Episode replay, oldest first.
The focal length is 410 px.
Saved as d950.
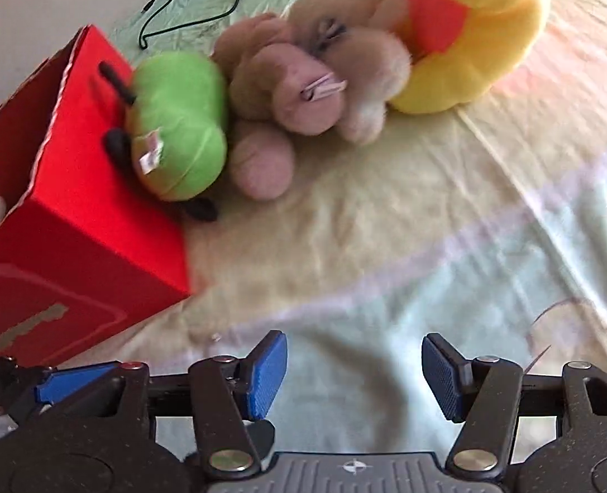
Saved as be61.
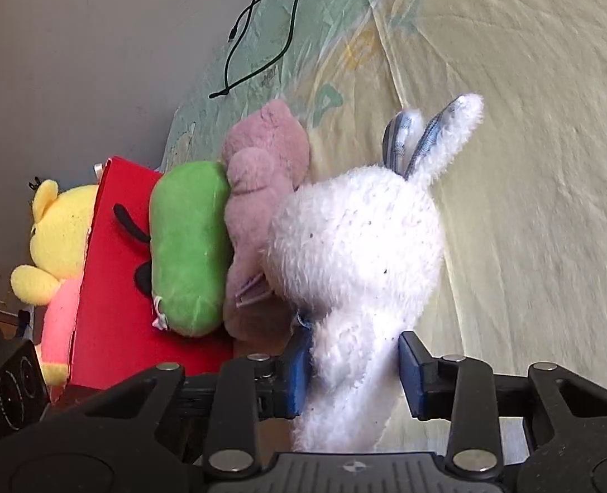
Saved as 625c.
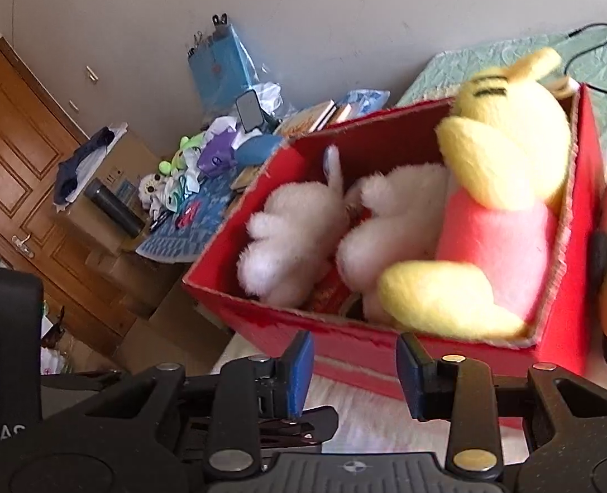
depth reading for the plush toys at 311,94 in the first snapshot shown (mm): 207
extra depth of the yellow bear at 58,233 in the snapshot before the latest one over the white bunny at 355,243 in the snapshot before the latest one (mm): 157
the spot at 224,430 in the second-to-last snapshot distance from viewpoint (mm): 67
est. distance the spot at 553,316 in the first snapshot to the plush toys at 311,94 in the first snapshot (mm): 163
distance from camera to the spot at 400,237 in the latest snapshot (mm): 250
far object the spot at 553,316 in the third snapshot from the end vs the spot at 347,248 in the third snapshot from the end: spot at 347,248 in the third snapshot from the end
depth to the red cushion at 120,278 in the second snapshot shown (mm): 291
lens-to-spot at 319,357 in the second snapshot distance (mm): 120
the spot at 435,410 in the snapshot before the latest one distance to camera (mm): 93
